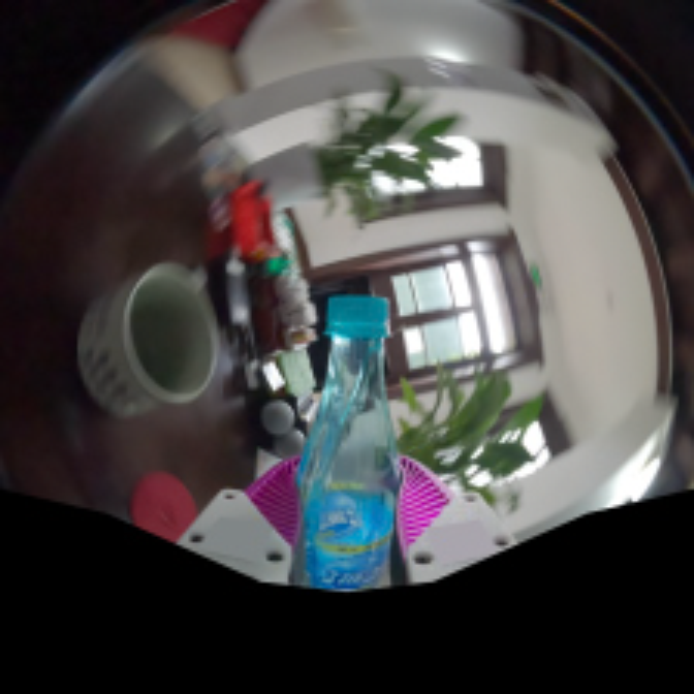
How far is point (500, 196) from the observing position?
9.554 feet

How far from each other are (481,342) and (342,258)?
85.29 inches

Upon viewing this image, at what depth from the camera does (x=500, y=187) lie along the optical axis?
280.0 centimetres

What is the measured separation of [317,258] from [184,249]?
3.244 meters

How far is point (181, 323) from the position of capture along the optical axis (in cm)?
20.4

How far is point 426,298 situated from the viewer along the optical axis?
345.6cm

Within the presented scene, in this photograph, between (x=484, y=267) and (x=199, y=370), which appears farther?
(x=484, y=267)

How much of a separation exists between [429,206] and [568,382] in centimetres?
304.2

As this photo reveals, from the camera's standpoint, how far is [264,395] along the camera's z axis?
0.445 meters

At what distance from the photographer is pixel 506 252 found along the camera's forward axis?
10.286 ft

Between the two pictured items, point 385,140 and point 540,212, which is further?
point 540,212

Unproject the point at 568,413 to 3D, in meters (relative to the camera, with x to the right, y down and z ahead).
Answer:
(3.053, 0.948, 2.703)

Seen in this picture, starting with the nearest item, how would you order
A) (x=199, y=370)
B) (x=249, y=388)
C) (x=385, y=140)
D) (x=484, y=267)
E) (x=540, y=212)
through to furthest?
1. (x=199, y=370)
2. (x=249, y=388)
3. (x=385, y=140)
4. (x=540, y=212)
5. (x=484, y=267)

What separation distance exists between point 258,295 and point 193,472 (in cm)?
33.4

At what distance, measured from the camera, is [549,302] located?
2896mm

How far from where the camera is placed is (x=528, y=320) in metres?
3.012

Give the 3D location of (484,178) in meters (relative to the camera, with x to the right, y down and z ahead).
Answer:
(1.927, -2.369, 2.909)

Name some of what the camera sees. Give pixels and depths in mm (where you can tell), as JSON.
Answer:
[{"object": "water bottle", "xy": [348, 450]}, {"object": "white cup", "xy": [159, 336], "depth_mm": 207}]
